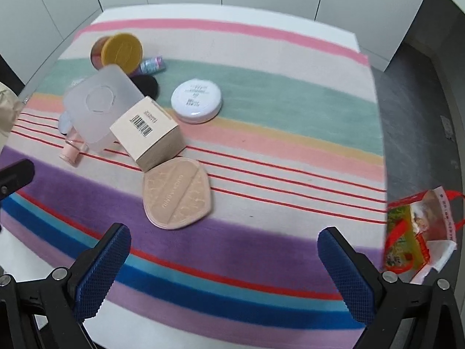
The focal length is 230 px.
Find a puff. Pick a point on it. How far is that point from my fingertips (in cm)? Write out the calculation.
Where the fingertips would meet: pixel (223, 225), depth: about 12.9 cm
Puff: pixel (177, 193), depth: about 19.7 cm
Forward = object depth - fingertip depth = 19.7 - 12.9 = 6.8 cm
Right of the fingertips: about -4.1 cm
Down from the fingertips: about -0.9 cm
Total distance = sqrt(forward^2 + right^2 + down^2) = sqrt(6.8^2 + (-4.1)^2 + (-0.9)^2) = 8.0 cm
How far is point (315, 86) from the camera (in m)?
0.265
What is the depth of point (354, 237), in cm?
18.9
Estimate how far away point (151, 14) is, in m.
0.356
